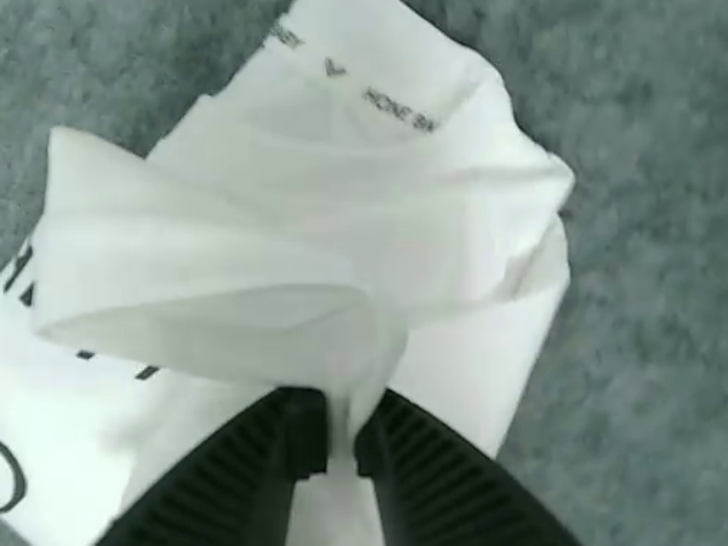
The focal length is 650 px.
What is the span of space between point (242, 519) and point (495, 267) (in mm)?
100

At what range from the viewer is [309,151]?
17.3cm

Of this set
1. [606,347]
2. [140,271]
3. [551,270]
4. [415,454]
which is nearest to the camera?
[415,454]

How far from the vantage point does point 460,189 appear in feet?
0.57

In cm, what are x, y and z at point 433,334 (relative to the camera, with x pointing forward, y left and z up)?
(17.2, -1.8, -1.6)

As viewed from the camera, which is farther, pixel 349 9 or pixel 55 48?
pixel 55 48

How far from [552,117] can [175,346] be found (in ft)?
0.41

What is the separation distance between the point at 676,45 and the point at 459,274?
96 millimetres

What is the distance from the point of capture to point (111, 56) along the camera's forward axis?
0.21m

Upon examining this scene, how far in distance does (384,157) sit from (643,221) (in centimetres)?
8.0

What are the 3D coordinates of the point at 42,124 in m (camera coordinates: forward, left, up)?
(0.209, 0.101, 0.047)

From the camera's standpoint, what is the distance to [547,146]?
19.4cm

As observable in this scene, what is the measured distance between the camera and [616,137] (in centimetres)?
19.2

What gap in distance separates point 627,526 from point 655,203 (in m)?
0.10

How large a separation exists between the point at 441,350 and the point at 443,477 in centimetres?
6.7

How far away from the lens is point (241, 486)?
10.3 cm

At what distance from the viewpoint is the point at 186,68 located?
0.20 m

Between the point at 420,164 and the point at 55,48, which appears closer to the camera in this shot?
the point at 420,164

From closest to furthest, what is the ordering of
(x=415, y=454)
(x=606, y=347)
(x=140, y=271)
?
(x=415, y=454) < (x=140, y=271) < (x=606, y=347)

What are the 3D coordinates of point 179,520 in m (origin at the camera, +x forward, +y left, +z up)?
(0.094, 0.027, -0.036)

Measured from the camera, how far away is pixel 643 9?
0.19m

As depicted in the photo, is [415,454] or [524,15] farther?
[524,15]

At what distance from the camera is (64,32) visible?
208mm
